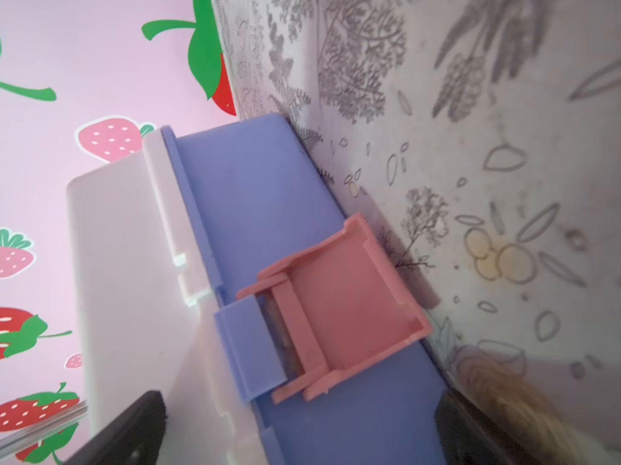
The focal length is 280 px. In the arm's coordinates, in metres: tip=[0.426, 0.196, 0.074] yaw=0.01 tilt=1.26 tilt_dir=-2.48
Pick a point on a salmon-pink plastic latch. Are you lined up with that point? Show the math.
Salmon-pink plastic latch: pixel (352, 314)
Going straight down, the gripper lands at: (299, 407)
Offset right in the image ≈ -0.019 m, ignoring height (the point only appears right of the landing spot because of the viewpoint)
Offset up in the image ≈ 0.005 m
Image right, in the arm's axes = (cos(yaw), sin(yaw)) = (cos(0.01), sin(0.01)) = (1.000, 0.010)
Image up, in the arm's axes = (-sin(yaw), cos(yaw)) = (-0.010, 1.000)
Move = offset right × image right + offset up × image up = -0.019 × (1.000, 0.010) + 0.005 × (-0.010, 1.000) = (-0.019, 0.005) m
New position = tip + move = (0.426, 0.196) + (-0.019, 0.005) = (0.407, 0.201) m
Distance to move = √((-0.019)² + 0.005²) = 0.01965 m
Lined up (within 0.02 m)? 0.01965 < 0.02, so yes
